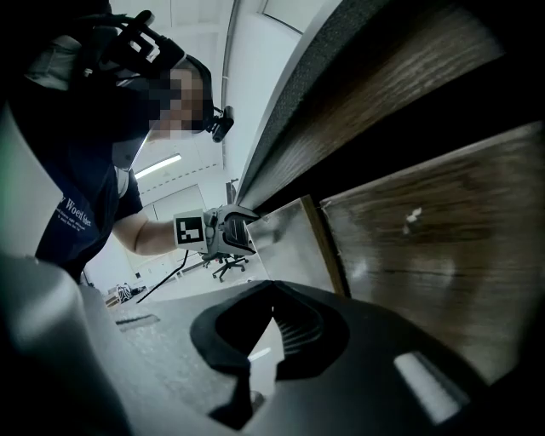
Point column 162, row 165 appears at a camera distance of 2.12 m.
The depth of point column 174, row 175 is 3.37 m.
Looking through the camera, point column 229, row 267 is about 2.05 m away.
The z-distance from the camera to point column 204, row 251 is 0.24 m.
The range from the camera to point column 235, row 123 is 1.76 m.
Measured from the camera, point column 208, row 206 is 3.92 m away.
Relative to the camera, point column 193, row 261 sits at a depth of 3.62 m.
